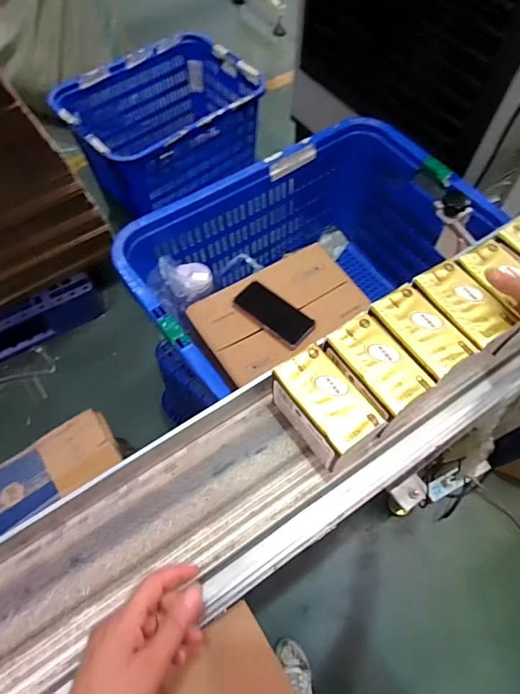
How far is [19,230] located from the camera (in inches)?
52.18

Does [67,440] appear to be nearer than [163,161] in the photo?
Yes

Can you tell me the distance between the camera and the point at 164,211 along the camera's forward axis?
2.864 feet

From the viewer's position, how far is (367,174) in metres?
1.09

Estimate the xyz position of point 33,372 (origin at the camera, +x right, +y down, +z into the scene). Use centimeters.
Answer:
(-76.9, 9.2, 151.4)

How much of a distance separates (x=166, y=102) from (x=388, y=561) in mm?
2081

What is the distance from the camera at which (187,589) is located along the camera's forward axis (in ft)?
1.06

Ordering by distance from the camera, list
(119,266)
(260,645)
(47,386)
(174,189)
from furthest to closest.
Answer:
(174,189) > (47,386) > (119,266) > (260,645)

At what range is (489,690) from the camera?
103.6 cm

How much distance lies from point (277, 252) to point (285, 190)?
0.18 m

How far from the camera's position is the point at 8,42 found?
1976mm

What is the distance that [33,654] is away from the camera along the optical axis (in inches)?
16.31

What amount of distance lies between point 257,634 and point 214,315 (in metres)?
0.55

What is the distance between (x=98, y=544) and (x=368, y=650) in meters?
1.01

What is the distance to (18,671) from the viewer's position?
0.41 meters

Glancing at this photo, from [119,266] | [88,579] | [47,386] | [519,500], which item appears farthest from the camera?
[47,386]

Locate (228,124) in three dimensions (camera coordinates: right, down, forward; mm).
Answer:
(-112, -871, 1729)

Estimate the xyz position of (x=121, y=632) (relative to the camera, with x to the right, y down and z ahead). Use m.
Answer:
(-0.097, 0.204, 0.300)

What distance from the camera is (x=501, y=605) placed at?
3.717 feet

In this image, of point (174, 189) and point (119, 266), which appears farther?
point (174, 189)

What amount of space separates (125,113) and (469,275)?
187.6 cm

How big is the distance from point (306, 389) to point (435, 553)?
107.3 centimetres
